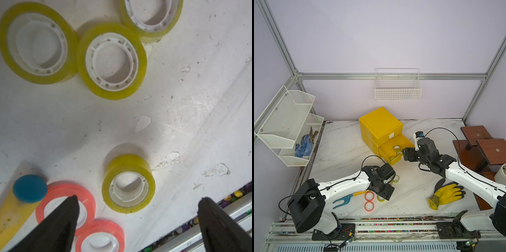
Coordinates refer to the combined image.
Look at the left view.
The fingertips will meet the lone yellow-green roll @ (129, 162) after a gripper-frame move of 1 centimeter to the left, 0 centimeters up and 4 centimeters forward.
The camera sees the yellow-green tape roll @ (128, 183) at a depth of 15 centimeters.
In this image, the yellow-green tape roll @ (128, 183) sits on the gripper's left.
